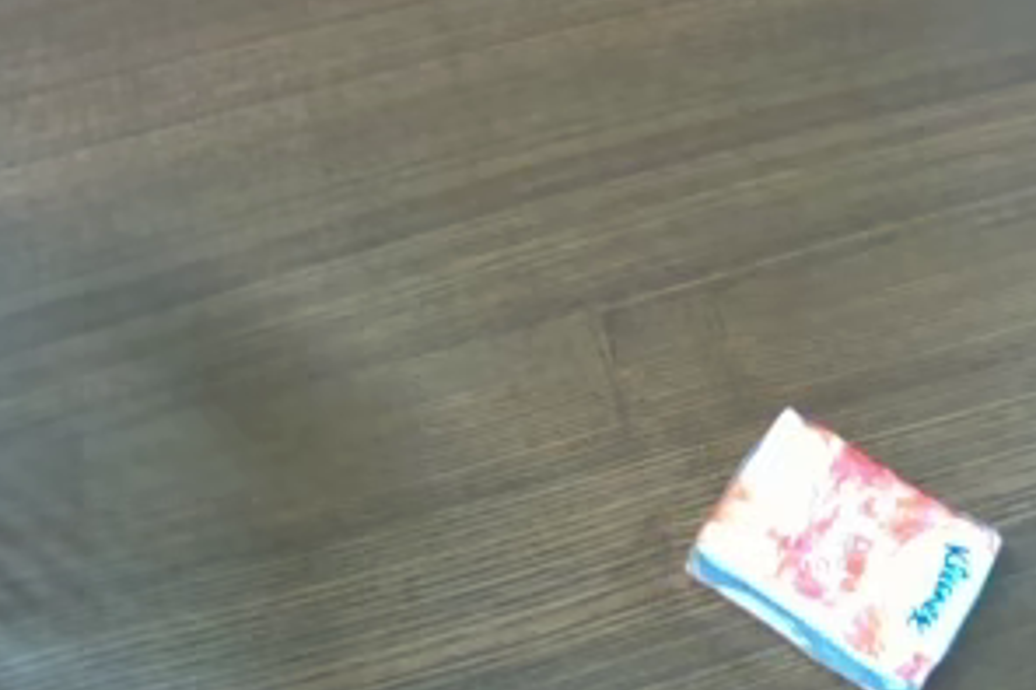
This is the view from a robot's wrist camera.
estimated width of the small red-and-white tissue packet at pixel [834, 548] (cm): 7.3
